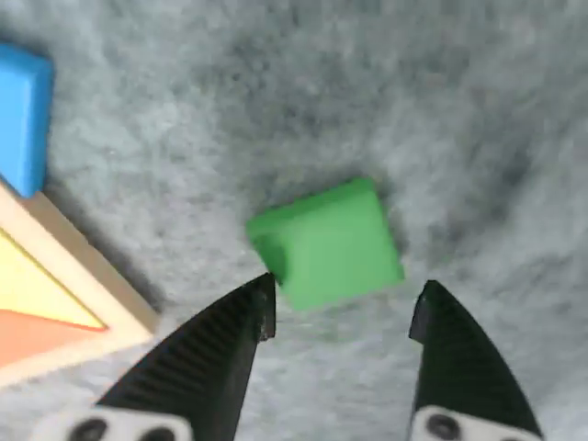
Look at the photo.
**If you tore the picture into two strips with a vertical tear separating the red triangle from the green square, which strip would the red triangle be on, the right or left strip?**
Left.

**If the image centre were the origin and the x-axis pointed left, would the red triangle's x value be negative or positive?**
Positive.

